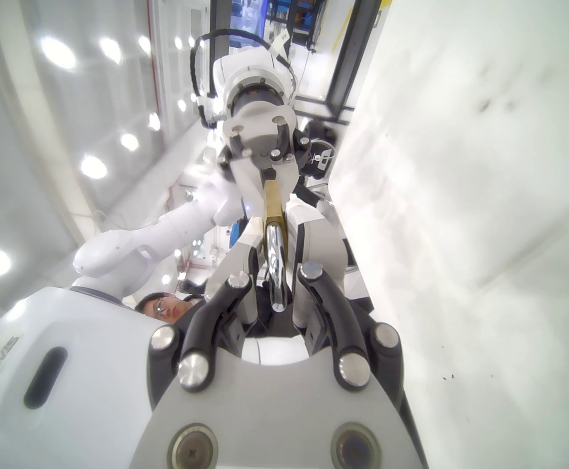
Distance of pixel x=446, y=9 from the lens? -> 21.1 centimeters
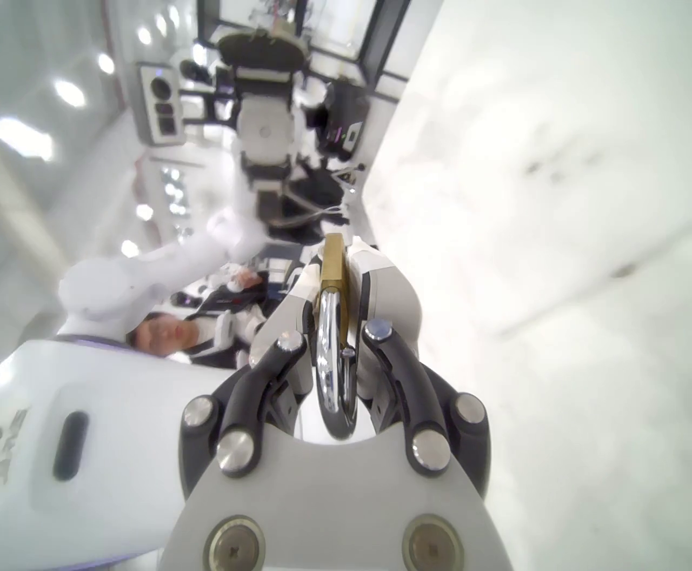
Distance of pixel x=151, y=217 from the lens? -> 423.7 centimeters
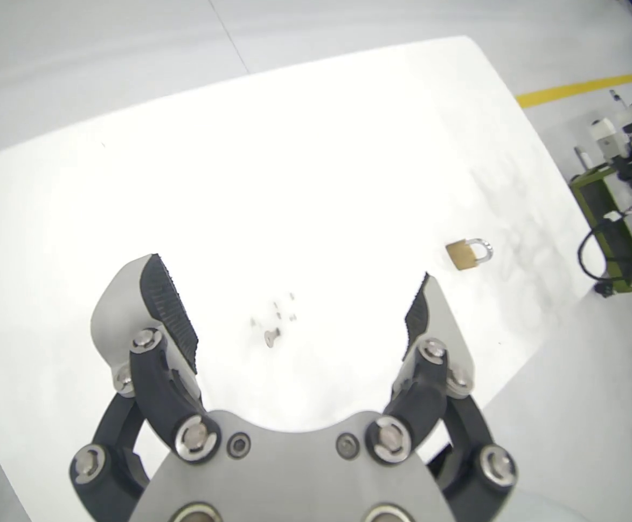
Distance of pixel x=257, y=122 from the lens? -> 36.0 centimeters
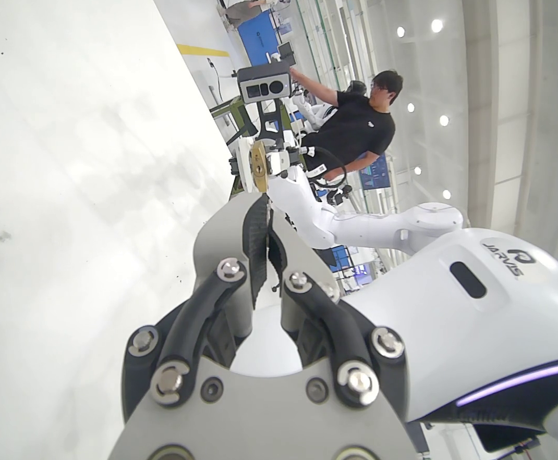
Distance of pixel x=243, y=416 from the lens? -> 5.6 centimeters
